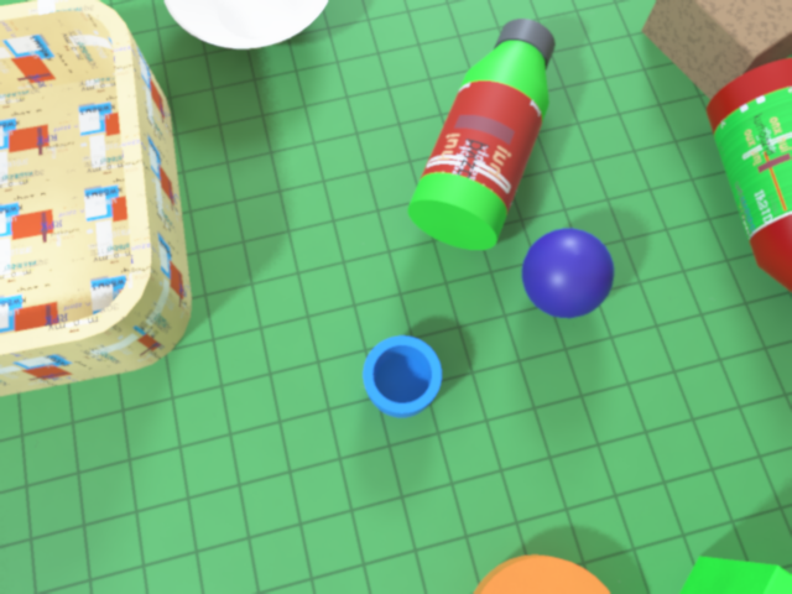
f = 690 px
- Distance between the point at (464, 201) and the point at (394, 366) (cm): 8.6 centimetres
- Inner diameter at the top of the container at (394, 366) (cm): 2.7 centimetres
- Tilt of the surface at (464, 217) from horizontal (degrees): 89°
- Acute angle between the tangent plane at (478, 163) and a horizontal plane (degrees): 6°
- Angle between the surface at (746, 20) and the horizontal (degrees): 0°
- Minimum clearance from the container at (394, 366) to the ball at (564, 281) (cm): 5.3 centimetres
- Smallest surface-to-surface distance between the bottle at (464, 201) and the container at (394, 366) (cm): 5.8 centimetres
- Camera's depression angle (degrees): 72°
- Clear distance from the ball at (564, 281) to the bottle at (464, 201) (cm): 1.5 centimetres
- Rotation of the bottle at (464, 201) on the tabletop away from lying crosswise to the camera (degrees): 68°
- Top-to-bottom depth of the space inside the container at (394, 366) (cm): 1.9 centimetres
